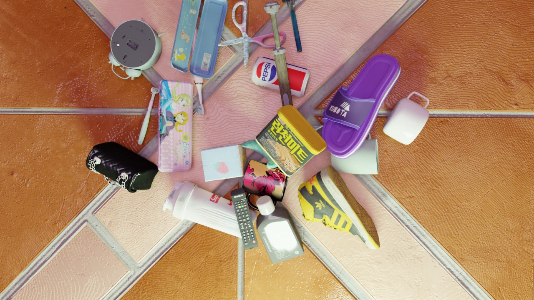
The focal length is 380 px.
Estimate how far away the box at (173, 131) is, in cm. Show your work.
Edges: (176, 81), (174, 171)
True size across the line of sight ~ 23.3 cm
Size in pixels = sqrt((176 - 174)**2 + (171 - 81)**2) = 90 px
Distance from the camera = focal length * true size / size in pixels = 380 * 23.3 / 90 = 98.4 cm
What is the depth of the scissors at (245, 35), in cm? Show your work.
Edges: (236, 3), (284, 41)
True size across the line of sight ~ 15.4 cm
Size in pixels = sqrt((284 - 236)**2 + (41 - 3)**2) = 61 px
Distance from the camera = focal length * true size / size in pixels = 380 * 15.4 / 61 = 95.9 cm
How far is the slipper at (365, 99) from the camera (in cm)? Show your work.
Edges: (386, 54), (332, 155)
True size across the line of sight ~ 26.0 cm
Size in pixels = sqrt((386 - 332)**2 + (155 - 54)**2) = 115 px
Distance from the camera = focal length * true size / size in pixels = 380 * 26.0 / 115 = 85.9 cm
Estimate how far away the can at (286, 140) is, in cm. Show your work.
Edges: (279, 109), (319, 153)
True size across the line of sight ~ 13.8 cm
Size in pixels = sqrt((319 - 279)**2 + (153 - 109)**2) = 59 px
Distance from the camera = focal length * true size / size in pixels = 380 * 13.8 / 59 = 88.9 cm
